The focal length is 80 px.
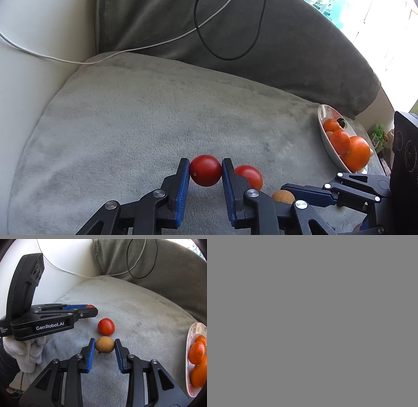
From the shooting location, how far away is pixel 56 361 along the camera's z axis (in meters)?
0.064

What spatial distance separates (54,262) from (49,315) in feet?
0.845

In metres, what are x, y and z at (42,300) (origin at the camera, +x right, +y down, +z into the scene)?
(-0.233, -0.078, 0.229)

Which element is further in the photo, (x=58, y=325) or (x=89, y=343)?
(x=89, y=343)

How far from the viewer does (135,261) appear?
19.9 centimetres

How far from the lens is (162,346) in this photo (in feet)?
0.374

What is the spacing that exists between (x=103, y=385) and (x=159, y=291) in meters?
0.301

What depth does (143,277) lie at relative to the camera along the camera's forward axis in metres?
0.221

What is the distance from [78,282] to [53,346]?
0.278 m

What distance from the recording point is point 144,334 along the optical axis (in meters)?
0.138

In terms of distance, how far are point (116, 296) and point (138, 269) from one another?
0.452 ft

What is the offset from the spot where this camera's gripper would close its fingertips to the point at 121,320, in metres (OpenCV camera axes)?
(0.037, -0.037, 0.038)

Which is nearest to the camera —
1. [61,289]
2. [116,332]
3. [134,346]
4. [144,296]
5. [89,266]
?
[134,346]

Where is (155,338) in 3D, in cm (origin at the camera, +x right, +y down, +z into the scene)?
(9.9, 3.5, 12.7)

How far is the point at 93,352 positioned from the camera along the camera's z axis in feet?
0.320

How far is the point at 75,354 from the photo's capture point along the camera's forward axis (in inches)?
5.25

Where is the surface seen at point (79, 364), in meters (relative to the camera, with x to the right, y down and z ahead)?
(-0.024, 0.045, 0.068)

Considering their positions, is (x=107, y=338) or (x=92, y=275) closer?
(x=107, y=338)

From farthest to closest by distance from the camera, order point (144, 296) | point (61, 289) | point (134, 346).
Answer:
point (61, 289) > point (144, 296) > point (134, 346)

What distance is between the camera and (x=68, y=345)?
147mm

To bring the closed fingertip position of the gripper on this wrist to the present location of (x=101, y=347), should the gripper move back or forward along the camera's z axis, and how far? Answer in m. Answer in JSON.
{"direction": "back", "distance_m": 0.019}

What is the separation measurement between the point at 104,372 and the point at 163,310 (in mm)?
193

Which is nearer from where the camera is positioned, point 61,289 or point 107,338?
point 107,338

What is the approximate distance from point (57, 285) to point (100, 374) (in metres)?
0.317

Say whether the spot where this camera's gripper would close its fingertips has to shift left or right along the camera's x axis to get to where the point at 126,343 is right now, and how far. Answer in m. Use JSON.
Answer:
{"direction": "right", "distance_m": 0.039}

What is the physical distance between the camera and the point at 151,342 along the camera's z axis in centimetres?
12.6

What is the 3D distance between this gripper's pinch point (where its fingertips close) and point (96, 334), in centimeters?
3.2
